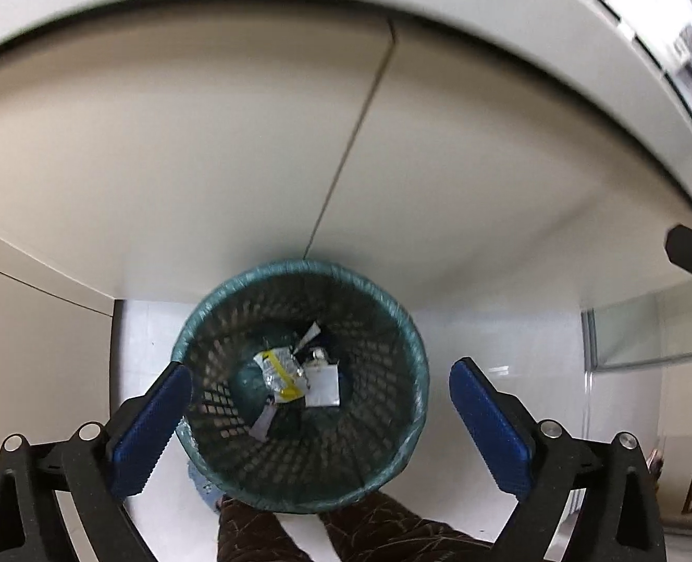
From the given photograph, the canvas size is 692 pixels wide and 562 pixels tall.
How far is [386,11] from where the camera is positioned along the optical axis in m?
0.094

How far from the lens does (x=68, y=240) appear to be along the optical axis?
27.9cm

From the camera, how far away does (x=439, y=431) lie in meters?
0.815

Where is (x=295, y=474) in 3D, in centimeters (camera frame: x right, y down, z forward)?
(-5.9, 24.5, 35.1)

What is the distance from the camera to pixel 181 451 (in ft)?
2.081

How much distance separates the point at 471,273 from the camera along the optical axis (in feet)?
1.438

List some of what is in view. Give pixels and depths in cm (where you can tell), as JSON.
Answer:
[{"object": "teal mesh waste bin", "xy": [217, 310]}, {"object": "crumpled yellow-and-white wrapper", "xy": [282, 373], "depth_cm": 51.8}, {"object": "white scrap", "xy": [324, 385], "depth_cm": 52.4}]

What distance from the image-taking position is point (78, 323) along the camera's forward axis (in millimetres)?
468

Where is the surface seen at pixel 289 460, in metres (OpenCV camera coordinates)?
(-0.074, 0.251, 0.393)

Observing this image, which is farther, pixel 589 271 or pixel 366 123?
pixel 589 271

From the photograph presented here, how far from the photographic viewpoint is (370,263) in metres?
0.396

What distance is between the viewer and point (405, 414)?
1.129ft

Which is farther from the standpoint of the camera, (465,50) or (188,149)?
(188,149)

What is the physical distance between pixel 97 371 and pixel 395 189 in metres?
0.714

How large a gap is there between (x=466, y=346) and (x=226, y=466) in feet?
2.551

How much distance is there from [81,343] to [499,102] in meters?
0.734

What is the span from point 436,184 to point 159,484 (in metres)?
0.884
